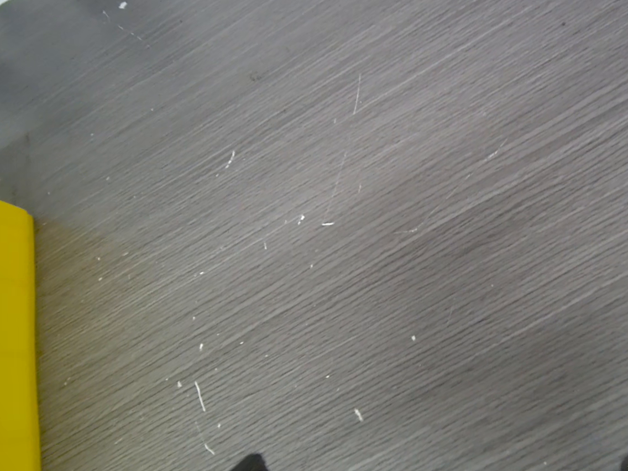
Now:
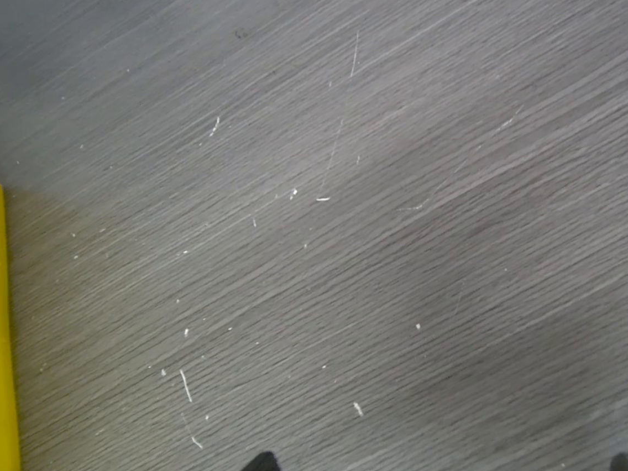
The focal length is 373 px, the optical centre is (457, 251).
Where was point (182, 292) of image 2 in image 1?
[198, 310]
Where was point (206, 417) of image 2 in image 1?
[218, 425]
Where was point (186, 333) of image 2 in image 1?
[201, 347]
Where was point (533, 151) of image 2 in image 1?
[516, 179]
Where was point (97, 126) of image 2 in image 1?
[123, 159]
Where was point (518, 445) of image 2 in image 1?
[504, 446]
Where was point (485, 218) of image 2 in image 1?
[473, 239]
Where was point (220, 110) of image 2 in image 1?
[236, 145]
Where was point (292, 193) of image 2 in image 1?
[300, 219]
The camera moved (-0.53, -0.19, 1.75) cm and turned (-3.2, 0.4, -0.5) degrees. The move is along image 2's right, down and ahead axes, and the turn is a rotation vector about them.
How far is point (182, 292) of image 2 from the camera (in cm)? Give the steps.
Match in image 1: (198, 310)
Lens distortion: small
With the camera's turn undone = (198, 310) rotated by (3.2, -0.4, 0.5) degrees = (196, 287)
Disparity in x = 196 - 182 = 14 px
Pixels from centre = 196 - 457 = -261 px
Depth = (focal length * move right - pixels from centre * move ahead) / disparity = (373 * (-0.53) - (-261) * 1.75) / 14 = (-197.69 - (-456.75)) / 14 = 259.06 / 14 = 18.5 cm
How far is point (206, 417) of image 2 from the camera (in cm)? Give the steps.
Match in image 1: (218, 425)
Lens distortion: small, but non-square pixels can throw off triangulation
Estimated depth ≈ 17.2 cm
